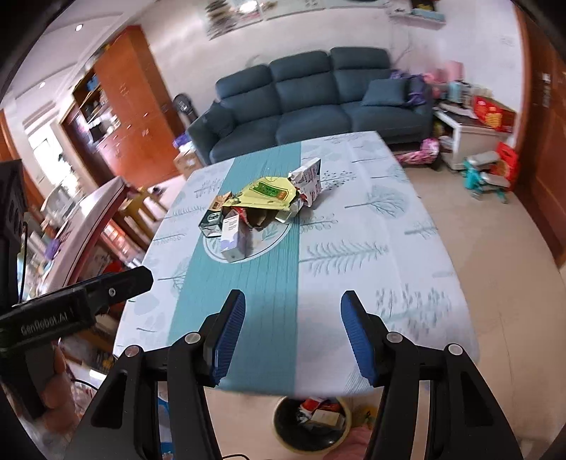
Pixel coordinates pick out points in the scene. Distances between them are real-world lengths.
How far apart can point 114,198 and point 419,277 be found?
167.9cm

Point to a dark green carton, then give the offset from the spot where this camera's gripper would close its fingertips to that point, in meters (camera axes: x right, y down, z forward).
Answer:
(211, 220), offset (-0.184, -0.085, 0.345)

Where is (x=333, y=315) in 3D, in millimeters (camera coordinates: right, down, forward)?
(64, 114, 321)

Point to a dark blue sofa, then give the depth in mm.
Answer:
(318, 98), 1930 mm

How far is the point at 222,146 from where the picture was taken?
6.142 feet

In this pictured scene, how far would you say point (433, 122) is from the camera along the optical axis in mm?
1513

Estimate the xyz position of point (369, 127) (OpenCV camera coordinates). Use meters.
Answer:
(0.652, -0.965, 1.582)

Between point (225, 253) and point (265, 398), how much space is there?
0.82 metres

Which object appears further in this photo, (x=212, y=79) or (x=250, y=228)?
(x=212, y=79)

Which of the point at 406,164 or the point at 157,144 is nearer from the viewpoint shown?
the point at 406,164

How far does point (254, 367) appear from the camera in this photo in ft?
0.95

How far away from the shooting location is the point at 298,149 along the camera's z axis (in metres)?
0.70

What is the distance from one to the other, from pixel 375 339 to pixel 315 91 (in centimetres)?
243.4

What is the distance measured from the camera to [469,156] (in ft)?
4.25

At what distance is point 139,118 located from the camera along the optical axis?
2052 millimetres

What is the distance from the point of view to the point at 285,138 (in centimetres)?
174.4

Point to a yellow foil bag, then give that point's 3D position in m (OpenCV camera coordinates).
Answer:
[267,194], at (-0.050, -0.098, 0.442)

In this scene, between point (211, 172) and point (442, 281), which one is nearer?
point (442, 281)

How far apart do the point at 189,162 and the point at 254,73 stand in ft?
4.44

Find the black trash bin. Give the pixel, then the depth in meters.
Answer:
(311,423), 0.661 meters

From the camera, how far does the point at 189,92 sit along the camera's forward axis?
2175mm
